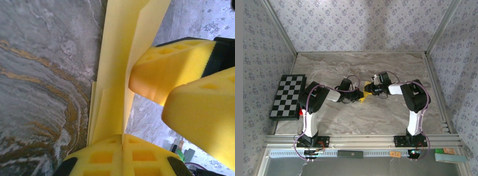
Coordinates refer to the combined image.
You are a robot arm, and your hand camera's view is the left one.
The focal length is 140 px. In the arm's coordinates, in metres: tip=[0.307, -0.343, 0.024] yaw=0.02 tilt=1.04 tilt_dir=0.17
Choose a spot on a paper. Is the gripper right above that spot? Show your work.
Paper: pixel (114, 73)
Going straight down, the gripper lands at: (110, 138)
Offset right in the image ≈ -0.004 m
Offset up in the image ≈ 0.046 m
Image right, in the arm's axes = (cos(yaw), sin(yaw)) = (cos(0.02), sin(0.02)) = (1.000, 0.020)
Image up, in the arm's axes = (-sin(yaw), cos(yaw)) = (-0.020, 1.000)
Move = offset right · image right + offset up · image up = -0.004 · (1.000, 0.020) + 0.046 · (-0.020, 1.000) = (-0.005, 0.046) m
Target = tip + move = (0.307, -0.343) + (-0.005, 0.046) = (0.302, -0.297) m
Distance to move = √((-0.005)² + 0.046²) = 0.046 m
Lined up (within 0.02 m)? 0.046 ≥ 0.02, so no
